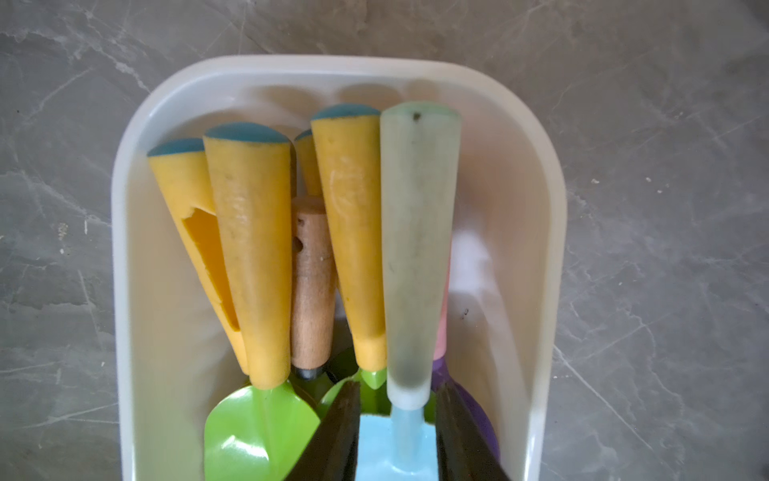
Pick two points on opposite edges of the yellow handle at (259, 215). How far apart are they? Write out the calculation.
True span ~ 10.2 cm
Opposite edges: (244, 122), (286, 378)
Apparent span = sqrt((286 - 244)**2 + (378 - 122)**2) = 259 px
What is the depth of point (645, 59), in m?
0.147
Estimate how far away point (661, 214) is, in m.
0.154
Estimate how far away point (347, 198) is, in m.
0.093
